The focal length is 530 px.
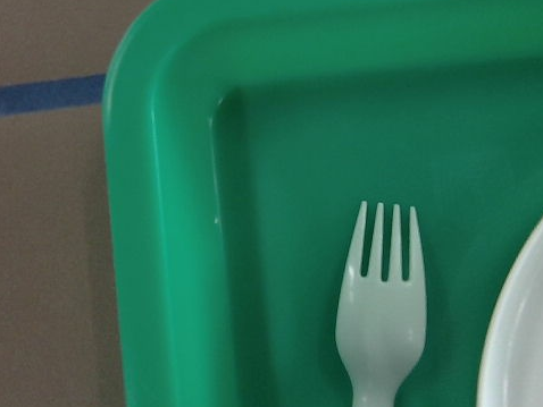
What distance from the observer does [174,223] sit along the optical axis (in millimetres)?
146

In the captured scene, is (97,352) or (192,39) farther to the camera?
(97,352)

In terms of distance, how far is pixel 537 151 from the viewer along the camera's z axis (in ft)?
0.534

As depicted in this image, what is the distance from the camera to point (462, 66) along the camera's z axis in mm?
165

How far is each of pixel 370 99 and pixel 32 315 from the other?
0.131m

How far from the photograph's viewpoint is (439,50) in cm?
16.0

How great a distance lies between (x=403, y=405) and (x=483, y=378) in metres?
0.027

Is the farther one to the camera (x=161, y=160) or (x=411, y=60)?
(x=411, y=60)

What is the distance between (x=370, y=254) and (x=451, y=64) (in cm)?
6.6

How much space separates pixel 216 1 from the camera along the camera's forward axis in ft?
0.460

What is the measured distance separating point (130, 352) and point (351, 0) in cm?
10.9

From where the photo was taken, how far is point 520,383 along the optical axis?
15.3 cm

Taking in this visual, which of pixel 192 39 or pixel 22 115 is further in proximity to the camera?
pixel 22 115

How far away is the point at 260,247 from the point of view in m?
0.168

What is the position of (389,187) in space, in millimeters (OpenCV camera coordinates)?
(38, -5, 167)

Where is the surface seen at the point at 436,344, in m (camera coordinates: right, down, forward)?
(0.052, 0.044, 0.164)

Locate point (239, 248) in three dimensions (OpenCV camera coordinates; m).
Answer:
(-0.010, 0.014, 0.168)

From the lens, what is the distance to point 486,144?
0.539 ft

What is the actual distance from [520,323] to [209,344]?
91mm

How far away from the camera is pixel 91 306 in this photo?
177mm

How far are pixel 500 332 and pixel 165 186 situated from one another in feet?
0.342
